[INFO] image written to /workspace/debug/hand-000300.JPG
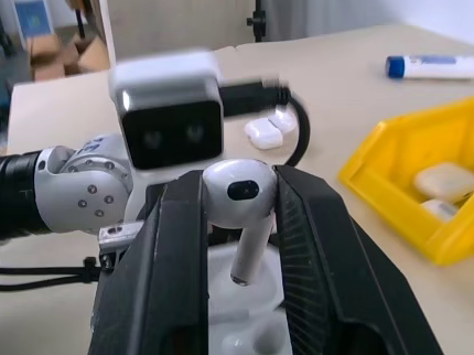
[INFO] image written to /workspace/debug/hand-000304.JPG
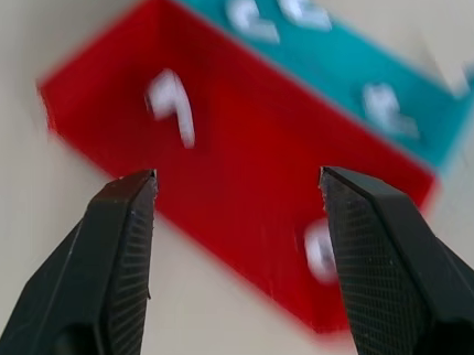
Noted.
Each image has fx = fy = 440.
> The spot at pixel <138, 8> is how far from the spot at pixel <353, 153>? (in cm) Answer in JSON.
{"estimate_cm": 12}
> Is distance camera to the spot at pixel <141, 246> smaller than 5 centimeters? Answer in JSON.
{"estimate": false}
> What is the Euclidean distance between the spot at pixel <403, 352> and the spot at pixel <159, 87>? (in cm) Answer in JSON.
{"estimate_cm": 16}
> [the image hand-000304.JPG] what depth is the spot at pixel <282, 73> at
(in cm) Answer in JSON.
{"estimate_cm": 19}
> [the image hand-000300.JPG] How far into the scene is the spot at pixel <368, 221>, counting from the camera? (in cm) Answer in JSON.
{"estimate_cm": 39}
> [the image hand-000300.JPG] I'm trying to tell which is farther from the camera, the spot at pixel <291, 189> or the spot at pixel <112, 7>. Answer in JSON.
{"estimate": "spot at pixel <112, 7>"}
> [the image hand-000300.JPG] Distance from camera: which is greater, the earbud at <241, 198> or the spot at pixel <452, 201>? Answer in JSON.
{"estimate": "spot at pixel <452, 201>"}
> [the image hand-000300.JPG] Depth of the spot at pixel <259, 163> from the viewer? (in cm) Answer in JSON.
{"estimate_cm": 10}
